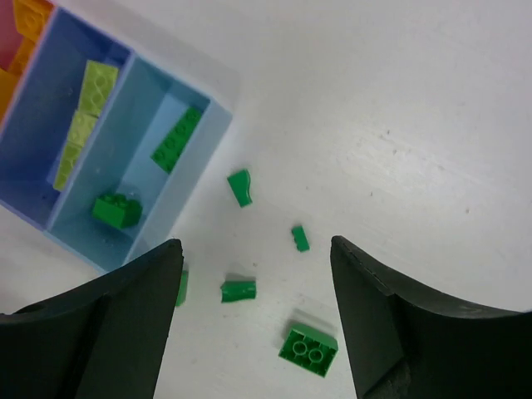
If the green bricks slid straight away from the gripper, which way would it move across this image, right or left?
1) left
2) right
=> 2)
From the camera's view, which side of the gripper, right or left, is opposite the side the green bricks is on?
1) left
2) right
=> 1)
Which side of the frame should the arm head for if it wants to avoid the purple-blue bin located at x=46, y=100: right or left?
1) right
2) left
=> 1)
